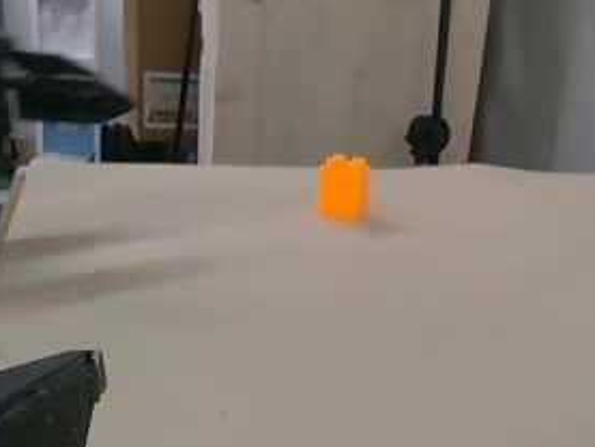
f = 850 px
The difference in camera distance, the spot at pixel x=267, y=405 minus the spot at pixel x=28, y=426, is 28.1 centimeters.
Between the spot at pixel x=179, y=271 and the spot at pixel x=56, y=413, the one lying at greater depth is the spot at pixel x=179, y=271.
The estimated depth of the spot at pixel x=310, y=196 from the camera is 71.7 centimeters.
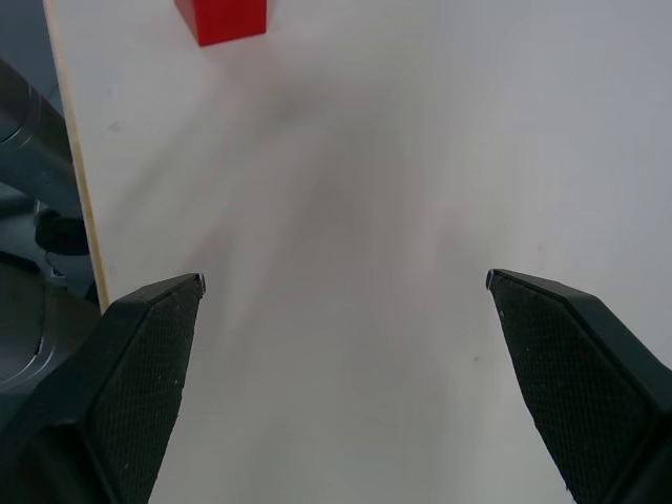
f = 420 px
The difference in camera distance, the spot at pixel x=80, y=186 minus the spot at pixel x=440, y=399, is 2.9 centimeters.
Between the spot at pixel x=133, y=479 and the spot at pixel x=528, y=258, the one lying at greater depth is the spot at pixel x=528, y=258.
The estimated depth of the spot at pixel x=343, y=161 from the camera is 17.5 centimeters.
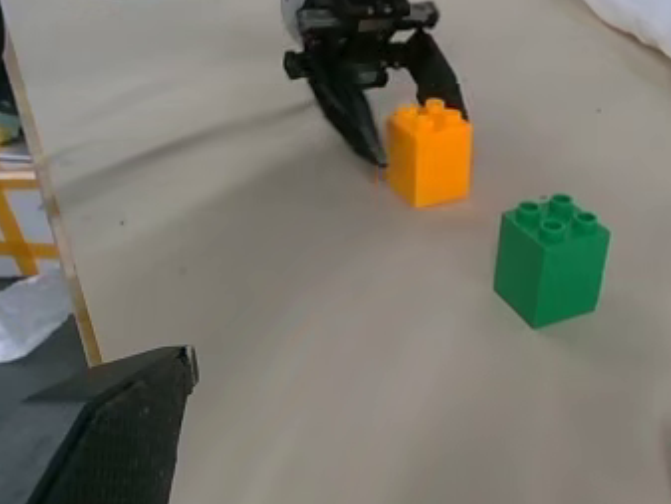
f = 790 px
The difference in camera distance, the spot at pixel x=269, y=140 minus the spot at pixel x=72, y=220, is 7.1 centimeters.
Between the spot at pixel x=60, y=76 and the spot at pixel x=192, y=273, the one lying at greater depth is the spot at pixel x=60, y=76.
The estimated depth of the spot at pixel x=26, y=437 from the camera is 7.3 centimeters.
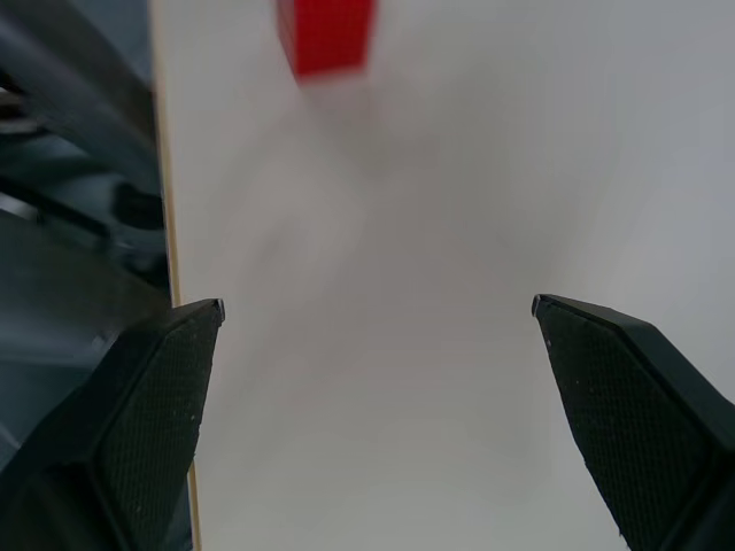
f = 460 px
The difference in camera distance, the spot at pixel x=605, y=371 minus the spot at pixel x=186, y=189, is -10.0 centimeters.
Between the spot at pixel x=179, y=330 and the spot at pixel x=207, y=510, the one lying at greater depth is the spot at pixel x=207, y=510.
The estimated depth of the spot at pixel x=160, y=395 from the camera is 7.1 centimeters.
